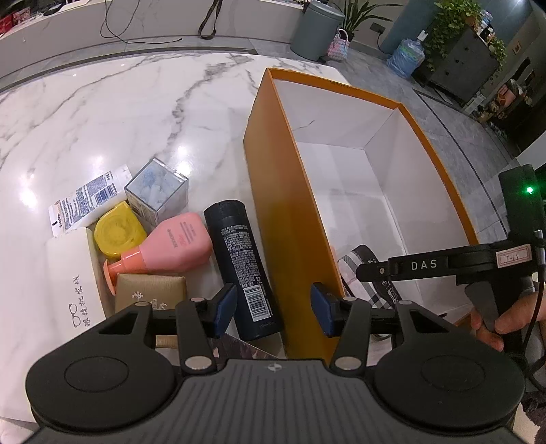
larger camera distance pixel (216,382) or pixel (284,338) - Pixel (284,338)
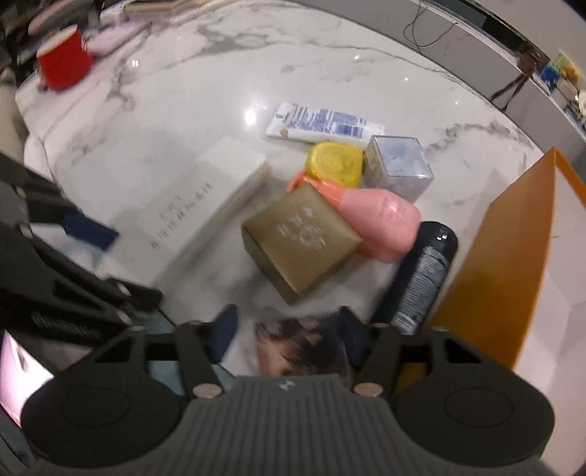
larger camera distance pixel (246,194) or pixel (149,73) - Pixel (149,73)
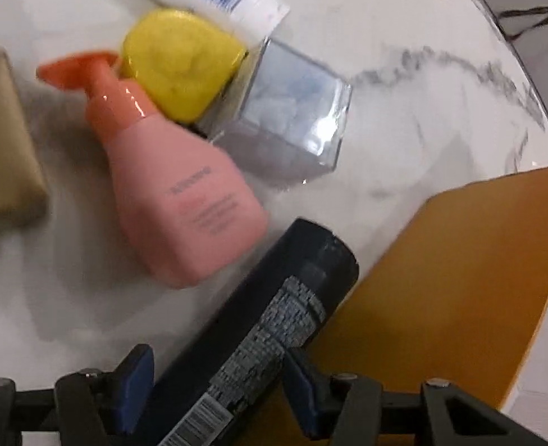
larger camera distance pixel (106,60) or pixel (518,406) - Pixel (518,406)
